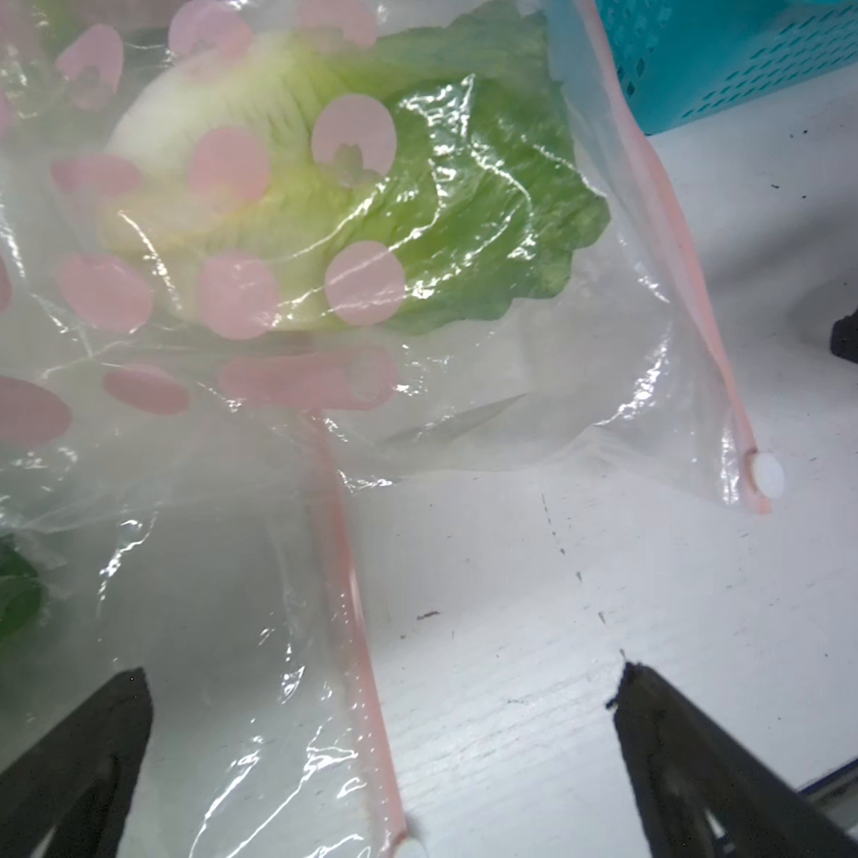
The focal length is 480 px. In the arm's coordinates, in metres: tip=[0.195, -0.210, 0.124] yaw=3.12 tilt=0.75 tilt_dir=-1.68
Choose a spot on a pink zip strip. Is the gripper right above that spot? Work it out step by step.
Pink zip strip: pixel (361, 669)
Where the gripper would land: (365, 629)
Offset right in the image ≈ -0.002 m
Offset up in the image ≈ -0.015 m
Image right, in the arm's axes = (cos(yaw), sin(yaw)) = (cos(3.12), sin(3.12)) = (-1.000, 0.022)
Image up, in the arm's axes = (-sin(yaw), cos(yaw)) = (-0.022, -1.000)
Move = offset right × image right + offset up × image up = -0.002 × (-1.000, 0.022) + (-0.015) × (-0.022, -1.000) = (0.002, 0.015) m
Target = tip + move = (0.195, -0.210) + (0.002, 0.015) = (0.197, -0.195) m
Length of the move = √(0.002² + 0.015²) = 0.015 m
Lined up (within 0.02 m)? 0.015 < 0.02, so yes
